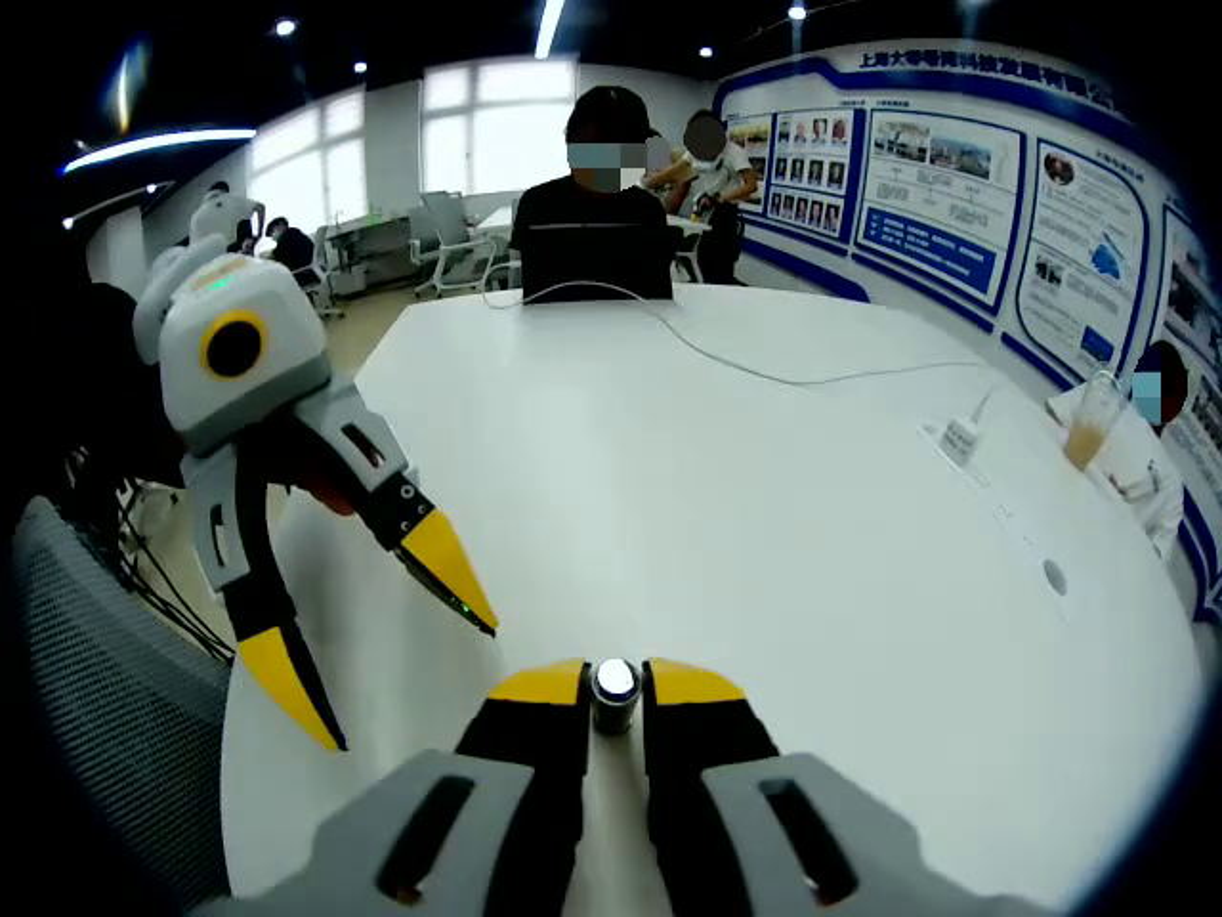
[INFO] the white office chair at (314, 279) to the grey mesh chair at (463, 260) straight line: 79.7in
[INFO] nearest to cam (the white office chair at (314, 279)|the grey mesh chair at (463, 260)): the grey mesh chair
